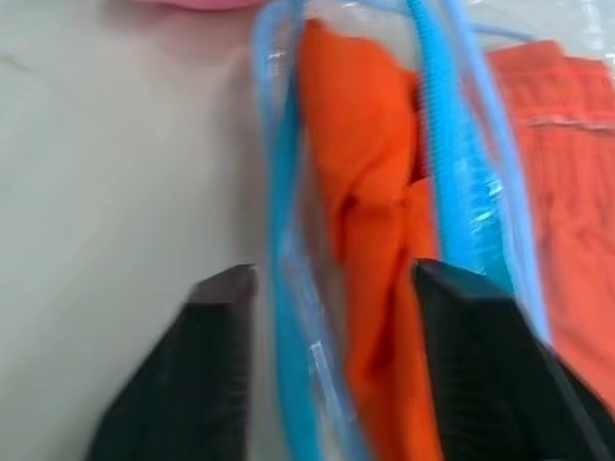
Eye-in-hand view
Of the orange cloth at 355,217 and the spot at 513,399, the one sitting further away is the orange cloth at 355,217.
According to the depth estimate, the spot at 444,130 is 13.7cm from the camera.
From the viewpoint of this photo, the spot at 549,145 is 22.4cm away.
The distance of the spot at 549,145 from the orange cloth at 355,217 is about 11.8cm.
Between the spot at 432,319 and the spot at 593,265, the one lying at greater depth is the spot at 593,265.
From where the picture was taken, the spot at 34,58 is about 22.2cm away.
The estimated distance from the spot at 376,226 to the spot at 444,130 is 2.8cm.
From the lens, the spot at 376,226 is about 14.0cm away.
